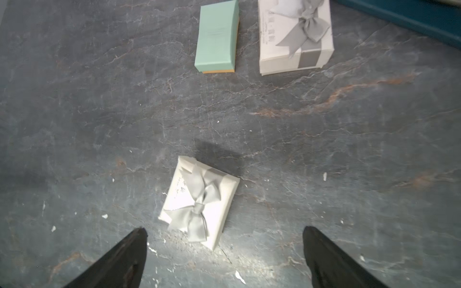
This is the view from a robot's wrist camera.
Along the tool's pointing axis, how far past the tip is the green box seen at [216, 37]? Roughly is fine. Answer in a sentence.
The forward distance from the fingertips along the tool axis to the green box seen at [216, 37] is 176 mm.
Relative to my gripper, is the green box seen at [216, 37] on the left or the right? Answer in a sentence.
Relative to the gripper, the green box seen at [216, 37] is on the left.
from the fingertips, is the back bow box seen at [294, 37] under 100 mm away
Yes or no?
no
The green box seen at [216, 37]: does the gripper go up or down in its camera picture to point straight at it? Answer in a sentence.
In the camera picture, the jaws need to travel toward the green box seen at [216, 37] by going up.
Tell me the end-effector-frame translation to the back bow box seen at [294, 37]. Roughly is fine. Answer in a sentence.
The TCP reaches the back bow box seen at [294, 37] after a tool-frame translation of 71 mm to the right, 105 mm up and 137 mm forward.
